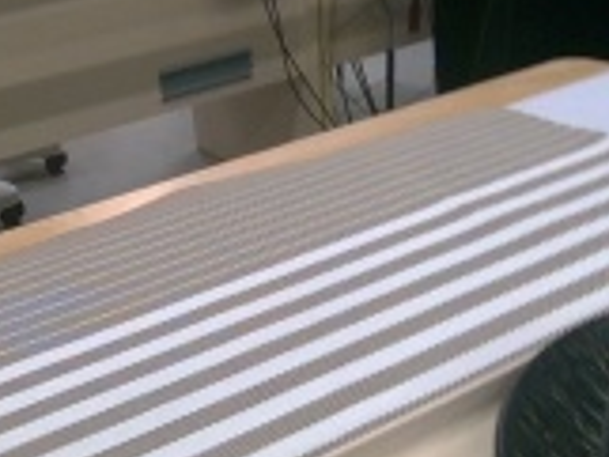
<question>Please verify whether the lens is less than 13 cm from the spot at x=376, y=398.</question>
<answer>no</answer>
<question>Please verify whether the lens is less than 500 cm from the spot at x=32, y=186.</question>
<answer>yes</answer>
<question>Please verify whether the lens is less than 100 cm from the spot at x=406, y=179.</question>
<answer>yes</answer>
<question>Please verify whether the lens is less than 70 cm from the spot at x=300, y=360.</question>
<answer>yes</answer>
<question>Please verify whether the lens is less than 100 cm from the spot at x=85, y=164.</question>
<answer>no</answer>
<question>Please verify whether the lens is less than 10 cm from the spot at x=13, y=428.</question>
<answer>no</answer>
